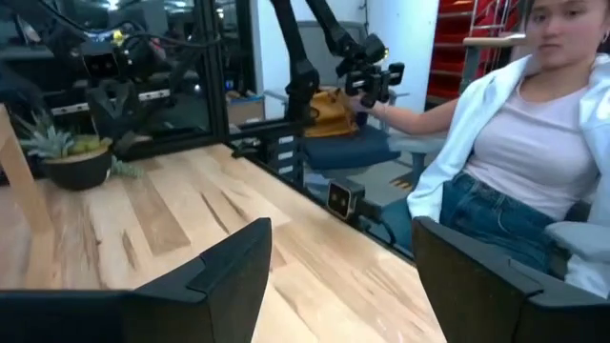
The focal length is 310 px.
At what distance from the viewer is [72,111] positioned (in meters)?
0.481

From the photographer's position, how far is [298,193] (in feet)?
1.644

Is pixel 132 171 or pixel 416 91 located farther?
pixel 416 91

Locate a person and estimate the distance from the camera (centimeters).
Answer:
(534, 143), 71.2 centimeters

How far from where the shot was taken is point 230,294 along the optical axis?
67mm

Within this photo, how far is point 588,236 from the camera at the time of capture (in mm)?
554

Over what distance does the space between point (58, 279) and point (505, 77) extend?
3.185 feet

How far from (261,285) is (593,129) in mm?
812

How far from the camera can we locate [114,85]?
474 millimetres

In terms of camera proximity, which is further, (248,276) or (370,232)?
(370,232)

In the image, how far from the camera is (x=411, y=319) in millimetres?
279

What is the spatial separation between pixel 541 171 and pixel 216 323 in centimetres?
84.8

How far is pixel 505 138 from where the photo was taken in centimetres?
76.2

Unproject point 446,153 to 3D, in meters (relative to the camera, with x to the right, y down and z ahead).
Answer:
(0.389, -0.061, 0.863)

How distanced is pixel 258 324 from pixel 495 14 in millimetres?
4521

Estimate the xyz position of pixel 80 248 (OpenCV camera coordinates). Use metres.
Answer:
(-0.277, 0.088, 0.372)

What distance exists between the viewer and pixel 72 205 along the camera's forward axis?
0.471m

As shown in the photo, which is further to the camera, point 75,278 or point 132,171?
point 132,171
